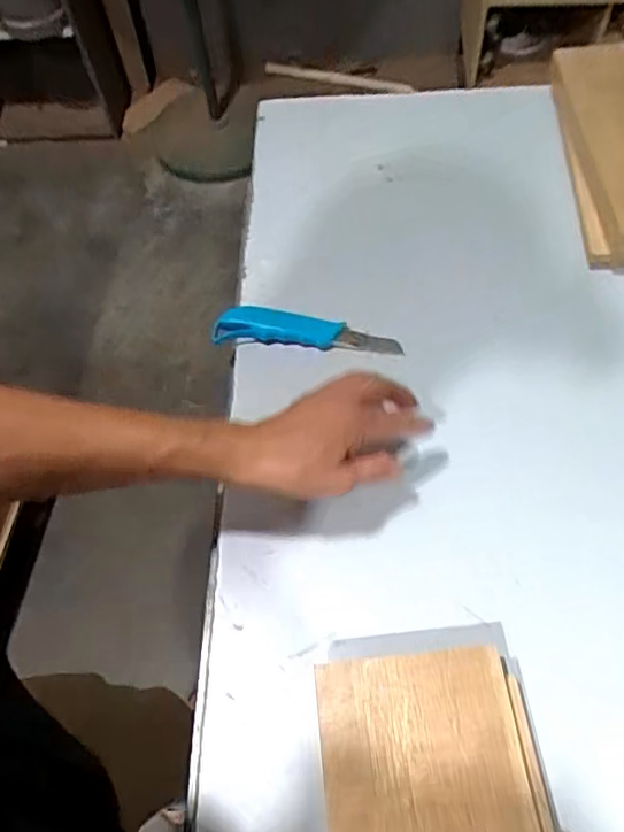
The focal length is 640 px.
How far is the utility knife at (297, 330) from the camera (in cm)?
63.7
